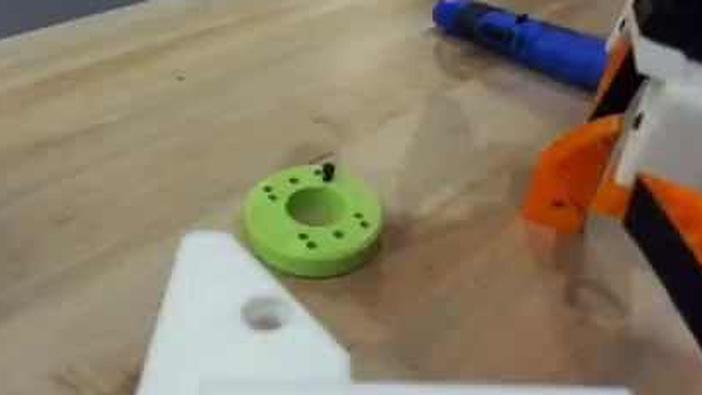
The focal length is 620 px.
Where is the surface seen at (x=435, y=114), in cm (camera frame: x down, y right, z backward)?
(-7.1, 7.2, -53.2)

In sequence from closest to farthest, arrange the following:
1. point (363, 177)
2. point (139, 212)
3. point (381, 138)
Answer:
point (139, 212) < point (363, 177) < point (381, 138)

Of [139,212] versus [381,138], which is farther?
[381,138]

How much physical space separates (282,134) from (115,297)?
0.614ft

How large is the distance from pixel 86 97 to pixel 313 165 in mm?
203

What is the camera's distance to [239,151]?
471 mm

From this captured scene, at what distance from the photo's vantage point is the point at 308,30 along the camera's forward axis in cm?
63.2

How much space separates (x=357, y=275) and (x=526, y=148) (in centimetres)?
20.0

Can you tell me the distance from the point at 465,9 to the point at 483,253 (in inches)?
12.16

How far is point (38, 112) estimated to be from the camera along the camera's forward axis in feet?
1.603

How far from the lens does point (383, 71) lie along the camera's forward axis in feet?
1.901

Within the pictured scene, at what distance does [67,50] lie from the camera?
564 millimetres

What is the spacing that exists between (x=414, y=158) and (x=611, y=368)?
0.203 m

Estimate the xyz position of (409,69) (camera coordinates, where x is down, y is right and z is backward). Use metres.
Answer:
(-0.121, 0.055, -0.586)

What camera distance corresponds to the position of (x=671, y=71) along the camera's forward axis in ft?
1.005

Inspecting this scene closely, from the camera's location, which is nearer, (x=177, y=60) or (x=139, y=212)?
(x=139, y=212)

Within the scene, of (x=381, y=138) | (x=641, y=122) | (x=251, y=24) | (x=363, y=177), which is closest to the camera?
(x=641, y=122)

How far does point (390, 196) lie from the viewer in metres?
0.445

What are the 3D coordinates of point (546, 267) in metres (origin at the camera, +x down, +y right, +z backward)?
(0.044, 0.126, -0.406)

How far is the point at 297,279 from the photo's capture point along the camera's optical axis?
1.243 feet

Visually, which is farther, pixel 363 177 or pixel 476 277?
pixel 363 177

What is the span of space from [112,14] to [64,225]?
310 mm

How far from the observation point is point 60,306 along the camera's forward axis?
0.352 meters
